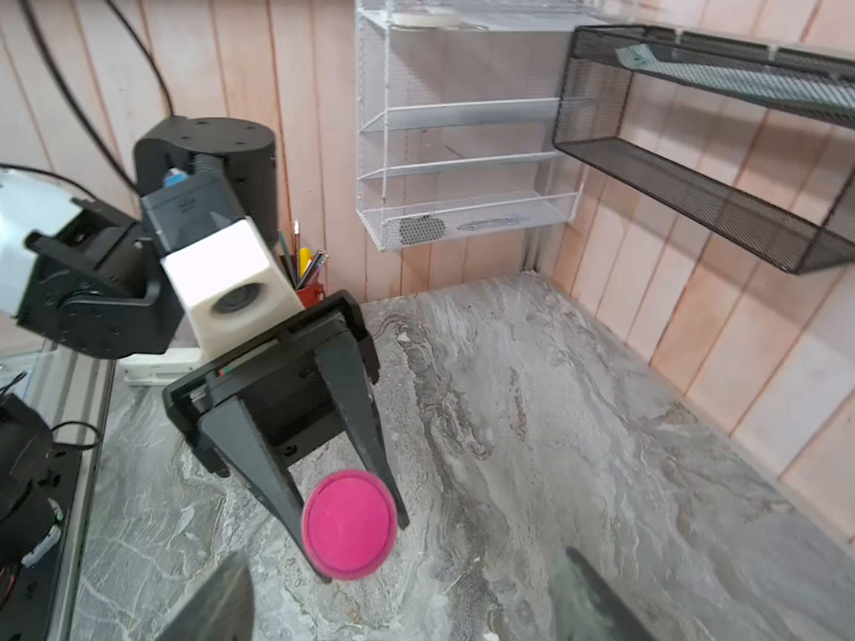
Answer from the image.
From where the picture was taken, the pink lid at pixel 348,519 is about 6 inches away.
